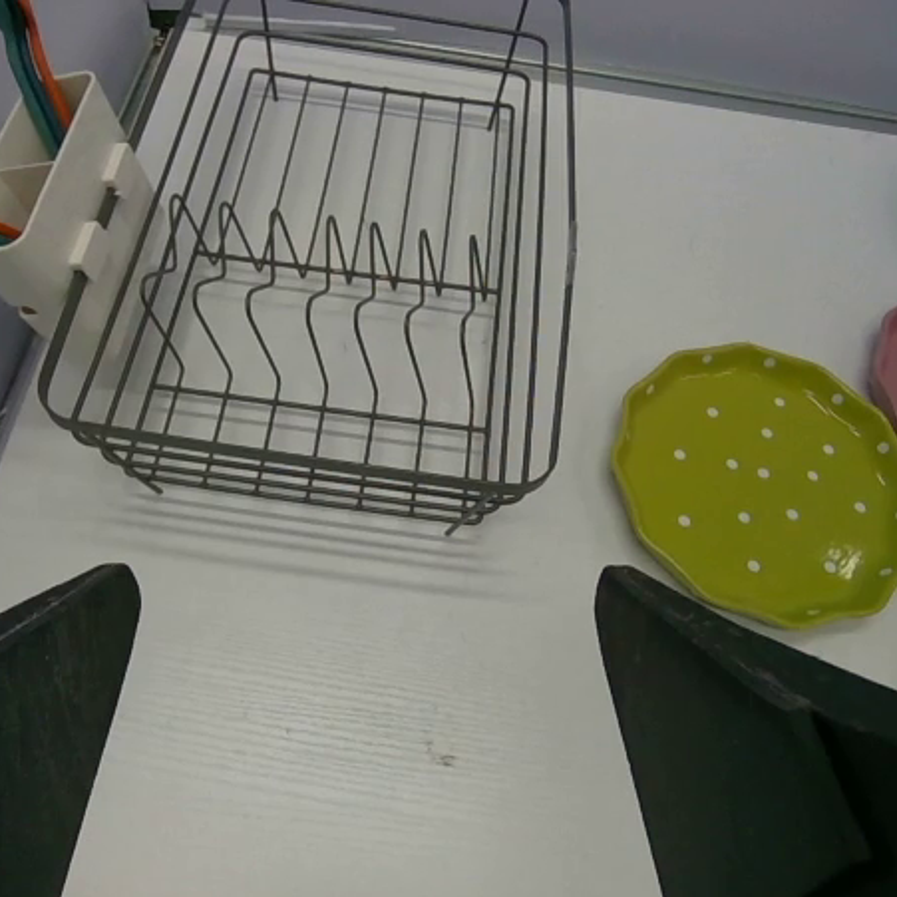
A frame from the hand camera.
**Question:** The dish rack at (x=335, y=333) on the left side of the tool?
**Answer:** Yep.

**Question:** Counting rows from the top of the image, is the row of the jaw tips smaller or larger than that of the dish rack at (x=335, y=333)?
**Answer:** Larger.

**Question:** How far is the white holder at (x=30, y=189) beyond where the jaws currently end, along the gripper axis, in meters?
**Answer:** 0.295 m.

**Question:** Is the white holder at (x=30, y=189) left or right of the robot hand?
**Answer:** Left.

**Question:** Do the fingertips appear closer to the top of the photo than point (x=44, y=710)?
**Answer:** Yep.

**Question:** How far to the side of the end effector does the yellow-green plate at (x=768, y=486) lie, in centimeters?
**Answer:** 23.7 cm to the right.

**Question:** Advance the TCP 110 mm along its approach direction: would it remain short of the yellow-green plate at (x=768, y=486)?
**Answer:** Yep.

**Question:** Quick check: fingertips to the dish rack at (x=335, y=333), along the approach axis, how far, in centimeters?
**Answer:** 32.8 cm.

